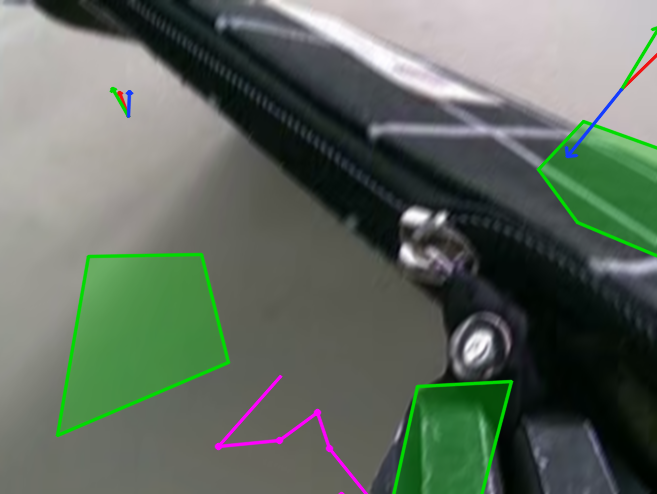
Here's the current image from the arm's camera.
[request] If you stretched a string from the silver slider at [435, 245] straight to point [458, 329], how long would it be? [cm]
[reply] 1.2
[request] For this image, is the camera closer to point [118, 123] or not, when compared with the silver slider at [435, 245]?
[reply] no
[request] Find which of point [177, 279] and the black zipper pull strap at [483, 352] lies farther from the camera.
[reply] point [177, 279]
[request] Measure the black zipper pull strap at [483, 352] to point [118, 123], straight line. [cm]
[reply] 23.8
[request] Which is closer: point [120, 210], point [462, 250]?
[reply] point [462, 250]
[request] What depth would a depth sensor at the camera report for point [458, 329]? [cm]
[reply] 8.6
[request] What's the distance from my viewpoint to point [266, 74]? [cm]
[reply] 11.9
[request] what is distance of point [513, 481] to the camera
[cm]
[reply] 7.0
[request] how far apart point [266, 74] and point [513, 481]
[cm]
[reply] 7.4
